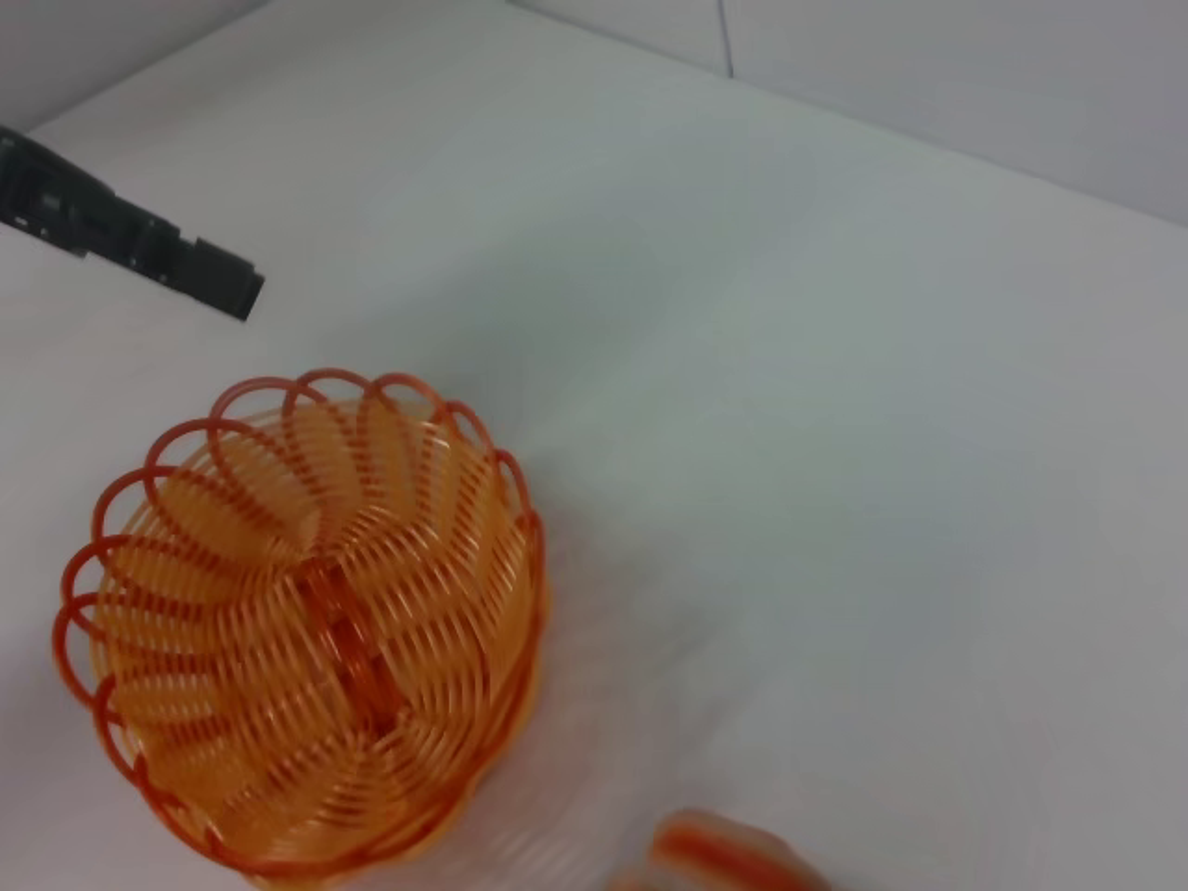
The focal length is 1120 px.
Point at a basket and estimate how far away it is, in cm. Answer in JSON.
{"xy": [310, 620], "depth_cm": 33.5}
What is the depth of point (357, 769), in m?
0.298
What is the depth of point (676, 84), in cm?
55.9
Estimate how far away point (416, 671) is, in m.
0.315
